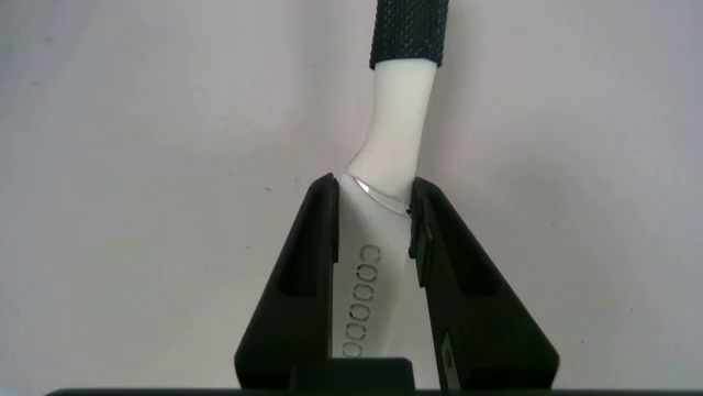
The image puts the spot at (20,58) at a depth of 15.4 centimetres.
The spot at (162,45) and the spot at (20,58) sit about 6.2 centimetres from each other.
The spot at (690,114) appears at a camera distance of 15.4 centimetres.
